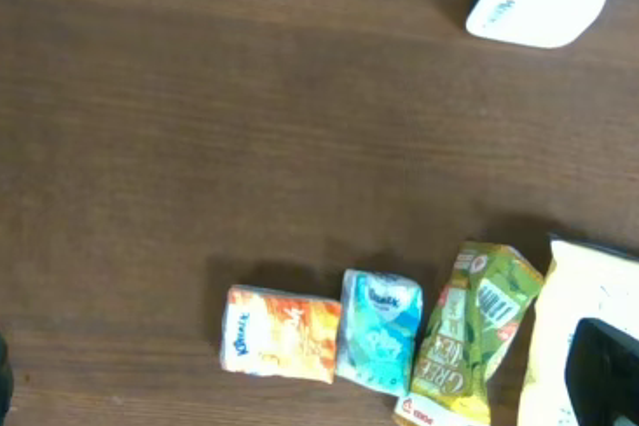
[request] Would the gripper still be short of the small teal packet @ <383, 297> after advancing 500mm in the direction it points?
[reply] No
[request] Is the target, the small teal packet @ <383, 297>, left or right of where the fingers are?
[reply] Going by the photo, right.
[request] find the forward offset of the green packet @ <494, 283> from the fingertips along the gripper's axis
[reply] Roughly 21.5cm.
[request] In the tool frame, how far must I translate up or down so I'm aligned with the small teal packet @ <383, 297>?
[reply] It's 17.9cm down in the gripper's frame.
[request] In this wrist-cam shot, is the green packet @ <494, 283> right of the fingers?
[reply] Yes
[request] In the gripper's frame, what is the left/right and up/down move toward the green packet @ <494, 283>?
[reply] It's 12.7cm right and 16.0cm down in the gripper's frame.
